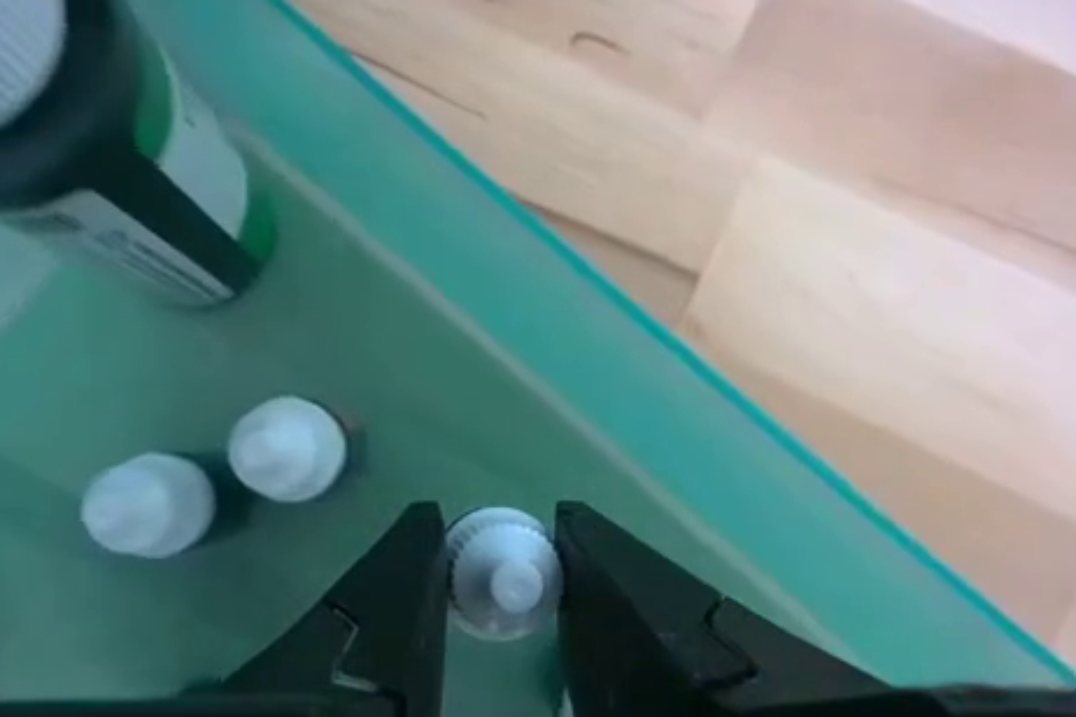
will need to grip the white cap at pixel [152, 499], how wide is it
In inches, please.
approximately 0.8 in
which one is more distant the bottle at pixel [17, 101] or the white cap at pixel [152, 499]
the white cap
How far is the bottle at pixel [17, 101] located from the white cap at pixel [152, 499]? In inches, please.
approximately 2.4 in
